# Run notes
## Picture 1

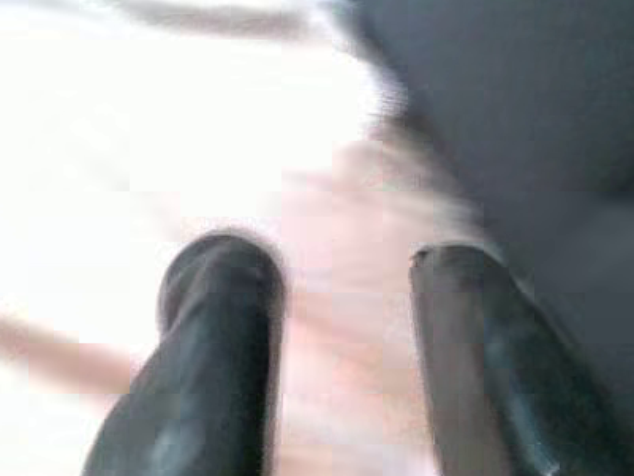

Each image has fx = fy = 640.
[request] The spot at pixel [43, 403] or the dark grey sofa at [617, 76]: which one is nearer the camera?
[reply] spot at pixel [43, 403]
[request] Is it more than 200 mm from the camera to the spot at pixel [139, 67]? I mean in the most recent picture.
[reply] yes
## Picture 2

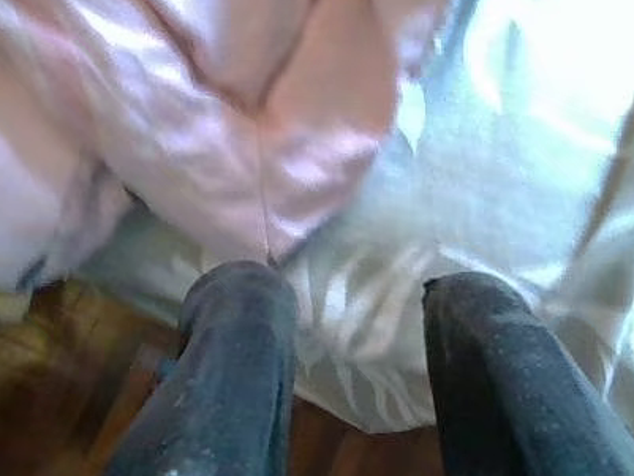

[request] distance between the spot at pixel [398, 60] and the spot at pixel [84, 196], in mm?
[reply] 120
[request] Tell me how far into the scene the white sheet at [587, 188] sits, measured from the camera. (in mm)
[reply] 250
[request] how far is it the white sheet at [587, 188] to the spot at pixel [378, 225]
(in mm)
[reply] 85
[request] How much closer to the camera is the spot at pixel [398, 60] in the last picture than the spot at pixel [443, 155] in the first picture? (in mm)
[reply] 183
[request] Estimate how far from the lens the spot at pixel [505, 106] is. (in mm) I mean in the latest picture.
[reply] 253
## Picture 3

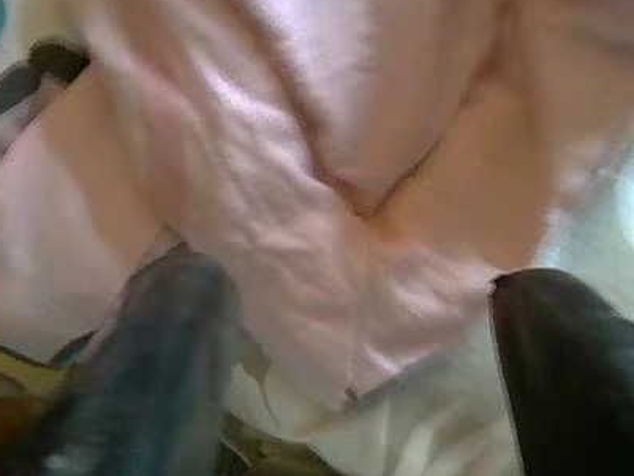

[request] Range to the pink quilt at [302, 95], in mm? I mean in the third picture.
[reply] 160
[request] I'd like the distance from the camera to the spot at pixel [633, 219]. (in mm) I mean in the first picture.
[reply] 297
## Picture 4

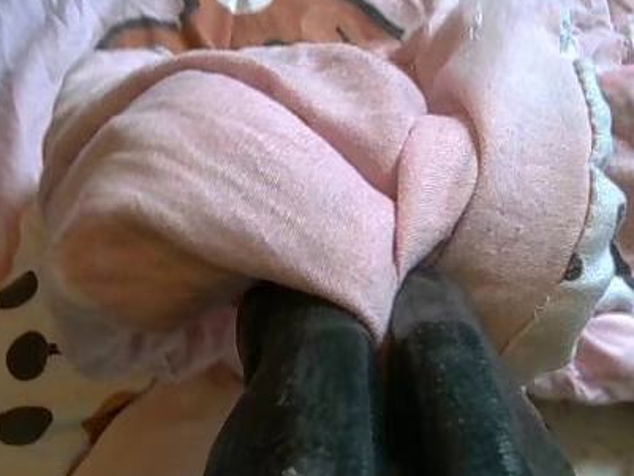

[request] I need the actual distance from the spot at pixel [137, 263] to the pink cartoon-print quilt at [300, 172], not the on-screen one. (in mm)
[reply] 25
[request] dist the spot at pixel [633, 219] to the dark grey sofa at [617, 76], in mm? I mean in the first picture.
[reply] 68
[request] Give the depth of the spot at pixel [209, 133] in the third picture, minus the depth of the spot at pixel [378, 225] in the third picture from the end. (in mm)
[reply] -99
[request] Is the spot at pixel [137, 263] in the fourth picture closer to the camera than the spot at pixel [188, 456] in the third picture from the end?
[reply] no
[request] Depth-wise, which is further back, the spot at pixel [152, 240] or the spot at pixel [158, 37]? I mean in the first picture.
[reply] spot at pixel [158, 37]
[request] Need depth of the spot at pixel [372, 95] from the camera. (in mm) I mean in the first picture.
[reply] 399
